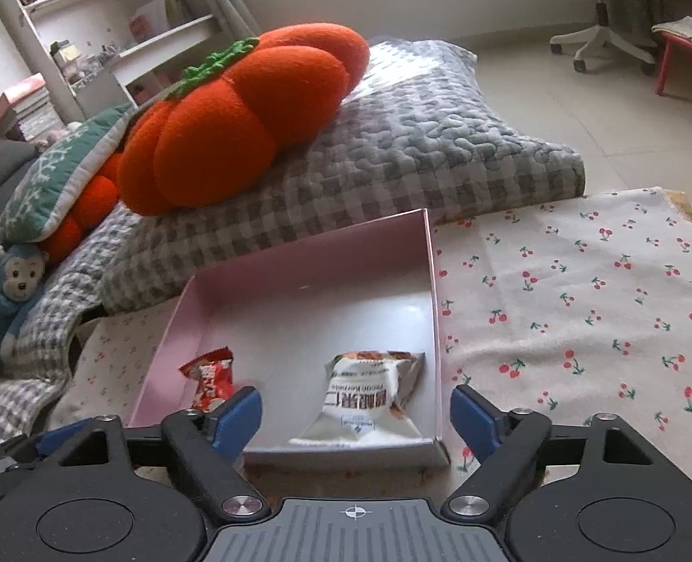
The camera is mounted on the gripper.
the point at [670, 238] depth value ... 242 mm
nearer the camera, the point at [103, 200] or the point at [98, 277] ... The point at [98, 277]
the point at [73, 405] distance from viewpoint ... 405 mm
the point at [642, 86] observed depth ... 997 mm
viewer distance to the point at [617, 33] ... 1089 mm
